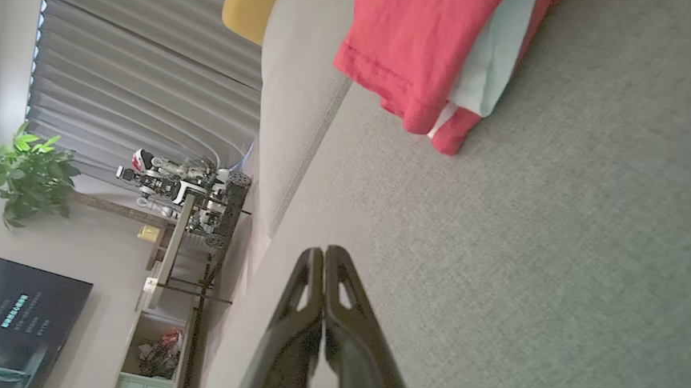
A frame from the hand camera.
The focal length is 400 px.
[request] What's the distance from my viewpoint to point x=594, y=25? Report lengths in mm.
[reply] 179 mm
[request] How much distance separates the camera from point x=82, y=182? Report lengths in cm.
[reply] 346.1 cm
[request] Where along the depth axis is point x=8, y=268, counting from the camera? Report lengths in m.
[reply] 2.506 m
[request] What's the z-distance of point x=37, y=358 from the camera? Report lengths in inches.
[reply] 86.1 in
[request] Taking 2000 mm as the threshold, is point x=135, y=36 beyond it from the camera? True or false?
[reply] True
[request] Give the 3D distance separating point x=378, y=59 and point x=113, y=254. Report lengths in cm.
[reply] 344.2 cm
